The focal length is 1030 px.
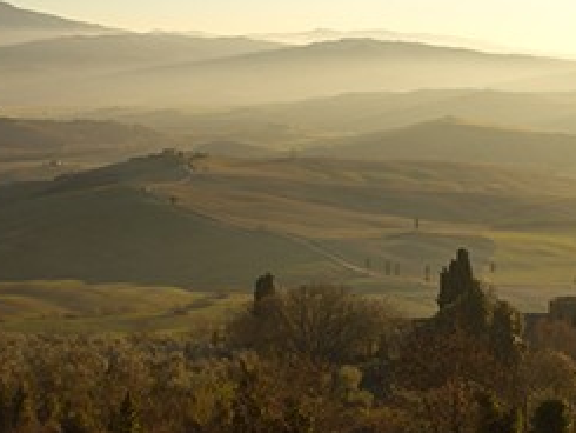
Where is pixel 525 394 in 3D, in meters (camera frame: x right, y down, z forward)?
(10.66, 8.02, 45.28)

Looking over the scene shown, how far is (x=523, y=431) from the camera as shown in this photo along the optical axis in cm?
3780

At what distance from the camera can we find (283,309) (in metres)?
64.8

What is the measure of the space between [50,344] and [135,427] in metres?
46.1

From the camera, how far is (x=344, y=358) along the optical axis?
211 feet

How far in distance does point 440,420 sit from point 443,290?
1208 inches

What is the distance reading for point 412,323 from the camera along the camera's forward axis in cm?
7023

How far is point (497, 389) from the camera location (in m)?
43.0

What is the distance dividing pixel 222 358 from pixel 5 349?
12.9 metres

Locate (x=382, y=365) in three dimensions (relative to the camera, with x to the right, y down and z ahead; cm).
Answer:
(579, 924, 6330)

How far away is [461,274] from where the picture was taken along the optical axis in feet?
209

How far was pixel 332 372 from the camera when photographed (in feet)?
182

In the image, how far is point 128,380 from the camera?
5249 centimetres

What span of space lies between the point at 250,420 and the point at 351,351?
3191 centimetres

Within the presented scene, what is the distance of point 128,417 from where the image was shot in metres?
31.1

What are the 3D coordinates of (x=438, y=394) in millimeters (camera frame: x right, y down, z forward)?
(5275, 6267, 35803)
